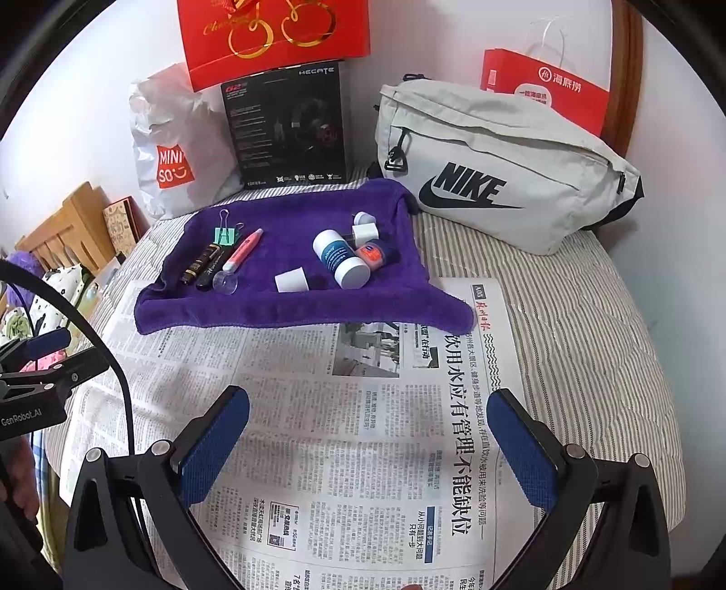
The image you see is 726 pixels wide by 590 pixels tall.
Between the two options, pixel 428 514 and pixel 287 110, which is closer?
pixel 428 514

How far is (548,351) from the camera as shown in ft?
0.813

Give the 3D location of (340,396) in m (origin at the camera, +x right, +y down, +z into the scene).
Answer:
(-0.024, 0.076, 0.232)

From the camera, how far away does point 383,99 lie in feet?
1.070

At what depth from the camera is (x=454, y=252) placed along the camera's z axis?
0.348 meters

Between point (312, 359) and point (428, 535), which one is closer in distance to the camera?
point (428, 535)

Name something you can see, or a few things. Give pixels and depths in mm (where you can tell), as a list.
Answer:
- clear cap (225, 283)
- white cap (291, 280): 279 mm
- green binder clip (225, 233): 363 mm
- pink pen (242, 254): 339 mm
- black-gold tube (198, 262): 336 mm
- grey Nike bag (494, 167): 296 mm

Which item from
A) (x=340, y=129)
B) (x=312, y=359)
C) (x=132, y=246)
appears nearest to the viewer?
(x=312, y=359)

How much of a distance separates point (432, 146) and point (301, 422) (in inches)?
14.22

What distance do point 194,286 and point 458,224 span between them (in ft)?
1.250

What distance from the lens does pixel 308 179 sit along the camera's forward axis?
1.545ft

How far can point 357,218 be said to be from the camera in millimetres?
358

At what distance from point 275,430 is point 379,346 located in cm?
12.2

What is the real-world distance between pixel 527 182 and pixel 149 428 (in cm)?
50.9

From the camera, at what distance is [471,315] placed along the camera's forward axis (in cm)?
25.8

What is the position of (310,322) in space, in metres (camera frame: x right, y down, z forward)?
(-0.060, 0.014, 0.279)

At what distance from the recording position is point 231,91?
321mm

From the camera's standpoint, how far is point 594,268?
33.3 centimetres
